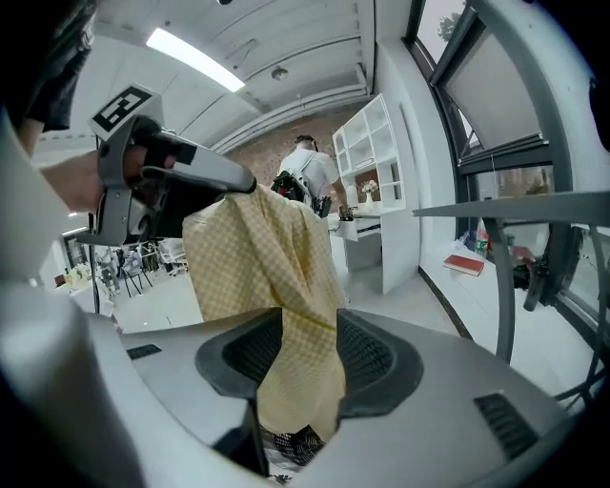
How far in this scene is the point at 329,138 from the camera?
211.1 cm

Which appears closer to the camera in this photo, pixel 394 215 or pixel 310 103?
pixel 394 215

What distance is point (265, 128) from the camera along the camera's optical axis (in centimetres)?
224.2

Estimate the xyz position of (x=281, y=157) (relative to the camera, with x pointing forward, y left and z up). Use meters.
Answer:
(2.433, 0.445, 1.430)

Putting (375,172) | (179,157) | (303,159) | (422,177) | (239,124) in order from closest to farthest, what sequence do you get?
(179,157)
(303,159)
(422,177)
(375,172)
(239,124)

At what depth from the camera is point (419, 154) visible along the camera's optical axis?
0.997 m

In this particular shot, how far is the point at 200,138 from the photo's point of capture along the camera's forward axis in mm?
2380

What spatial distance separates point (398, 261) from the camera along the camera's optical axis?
3.903ft

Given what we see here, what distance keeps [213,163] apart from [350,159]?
1.935 m

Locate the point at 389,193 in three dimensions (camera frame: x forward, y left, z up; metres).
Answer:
(1.409, -0.902, 0.456)

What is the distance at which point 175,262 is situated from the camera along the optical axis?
286.6 centimetres

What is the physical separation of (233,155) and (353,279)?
10.908ft

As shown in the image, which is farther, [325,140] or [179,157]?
[325,140]

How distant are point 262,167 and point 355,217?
7.040ft

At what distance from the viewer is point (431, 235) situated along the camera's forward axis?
1.037 metres

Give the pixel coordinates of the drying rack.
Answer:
(515, 207)

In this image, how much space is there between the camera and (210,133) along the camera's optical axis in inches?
92.63

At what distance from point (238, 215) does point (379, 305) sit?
131.0 cm
